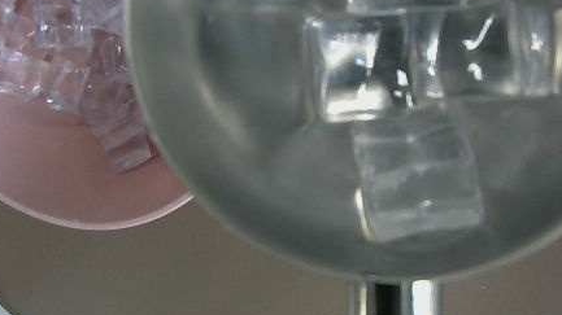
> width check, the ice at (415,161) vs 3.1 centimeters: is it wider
no
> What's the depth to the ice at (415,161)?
10.7 centimeters
